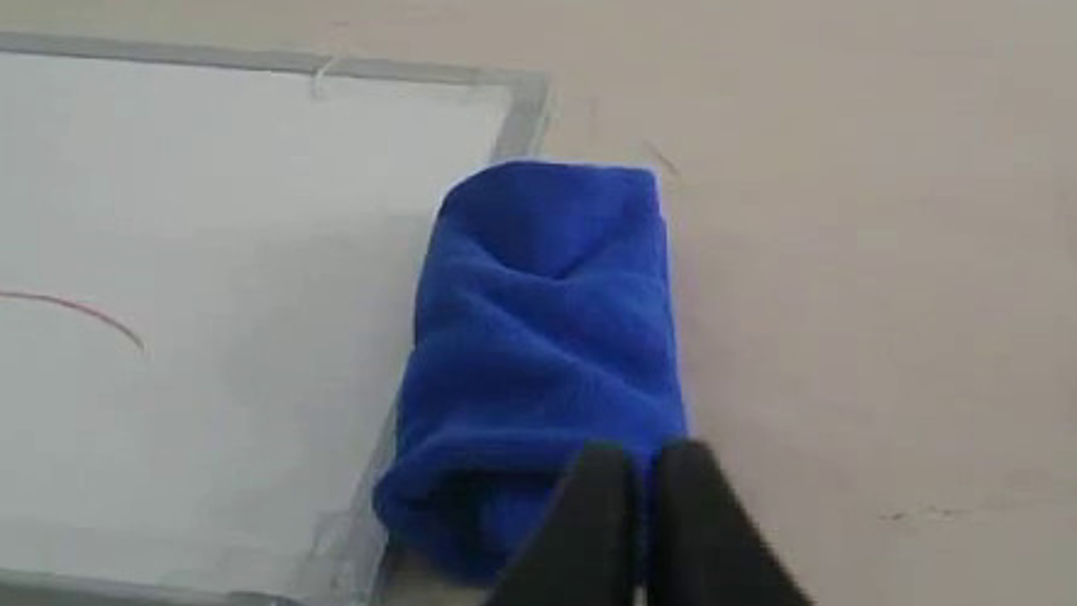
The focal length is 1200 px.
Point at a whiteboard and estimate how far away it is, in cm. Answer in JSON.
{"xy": [147, 401], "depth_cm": 37.7}
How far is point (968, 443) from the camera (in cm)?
37.2
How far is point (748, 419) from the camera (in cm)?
37.9
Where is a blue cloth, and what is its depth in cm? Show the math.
Location: (548, 328)
Endpoints: (414, 346), (682, 402)
Size in the image = √((682 − 414)² + (402 − 346)²) = 274 px
Real size ≈ 8.2 cm
Depth = focal length × real size ÷ size in the image = 1200 × 8.2 ÷ 274 = 35.9 cm
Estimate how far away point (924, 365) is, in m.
0.399
